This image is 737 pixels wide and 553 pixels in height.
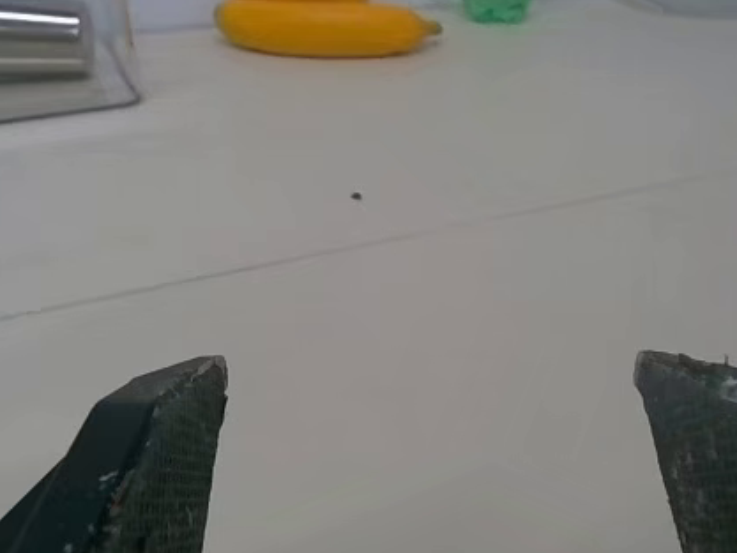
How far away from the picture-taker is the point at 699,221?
11.91 inches

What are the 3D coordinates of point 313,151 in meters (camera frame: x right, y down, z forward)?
(-0.028, -0.064, 0.365)

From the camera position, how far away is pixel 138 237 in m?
0.284

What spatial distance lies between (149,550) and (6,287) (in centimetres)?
21.3

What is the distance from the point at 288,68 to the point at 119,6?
145mm

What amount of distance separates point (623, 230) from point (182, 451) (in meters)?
0.251

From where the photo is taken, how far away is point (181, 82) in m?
0.462

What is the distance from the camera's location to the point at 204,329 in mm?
231

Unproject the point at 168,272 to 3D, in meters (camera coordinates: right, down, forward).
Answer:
(-0.074, -0.001, 0.261)

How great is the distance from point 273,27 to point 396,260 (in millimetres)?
300

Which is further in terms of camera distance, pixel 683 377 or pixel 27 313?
pixel 27 313

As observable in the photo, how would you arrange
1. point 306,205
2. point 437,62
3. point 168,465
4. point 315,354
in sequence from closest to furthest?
1. point 168,465
2. point 315,354
3. point 306,205
4. point 437,62

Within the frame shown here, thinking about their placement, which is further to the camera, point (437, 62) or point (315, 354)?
point (437, 62)

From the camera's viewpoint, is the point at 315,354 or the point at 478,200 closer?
the point at 315,354

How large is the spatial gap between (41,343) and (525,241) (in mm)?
183

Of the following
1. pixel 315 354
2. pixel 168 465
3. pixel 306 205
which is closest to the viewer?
pixel 168 465

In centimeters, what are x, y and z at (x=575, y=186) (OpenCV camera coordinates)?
(9.7, -4.2, 33.2)

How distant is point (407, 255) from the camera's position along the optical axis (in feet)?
0.899

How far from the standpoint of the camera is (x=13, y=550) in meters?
0.061

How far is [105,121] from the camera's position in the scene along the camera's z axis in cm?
40.0

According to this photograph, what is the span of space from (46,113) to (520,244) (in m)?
0.283

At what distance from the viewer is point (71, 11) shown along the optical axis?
1.420 ft

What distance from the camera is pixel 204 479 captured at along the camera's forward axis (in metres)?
0.091
